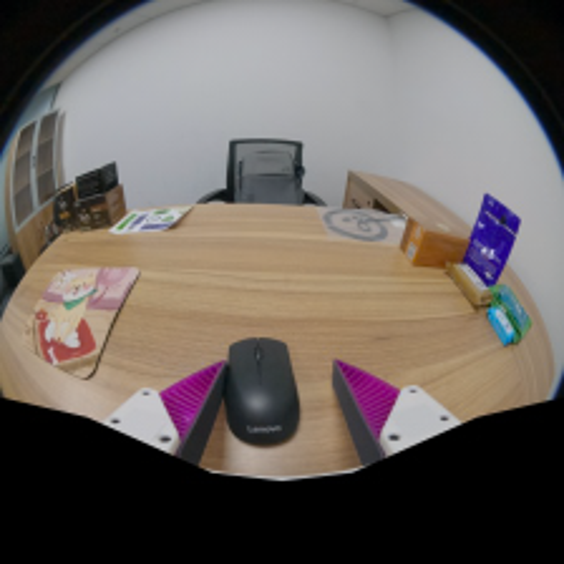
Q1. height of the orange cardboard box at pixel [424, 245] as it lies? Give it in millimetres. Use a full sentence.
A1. The orange cardboard box at pixel [424, 245] rises 73 mm from the table.

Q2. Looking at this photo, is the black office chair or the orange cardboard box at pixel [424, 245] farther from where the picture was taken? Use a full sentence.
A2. Of the black office chair and the orange cardboard box at pixel [424, 245], the camera is farther from the black office chair.

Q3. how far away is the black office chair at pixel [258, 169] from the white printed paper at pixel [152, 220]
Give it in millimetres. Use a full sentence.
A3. The white printed paper at pixel [152, 220] and the black office chair at pixel [258, 169] sit about 717 mm from each other.

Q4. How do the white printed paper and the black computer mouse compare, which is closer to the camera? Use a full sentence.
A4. The white printed paper and the black computer mouse differ in depth, and the closer of them is the black computer mouse.

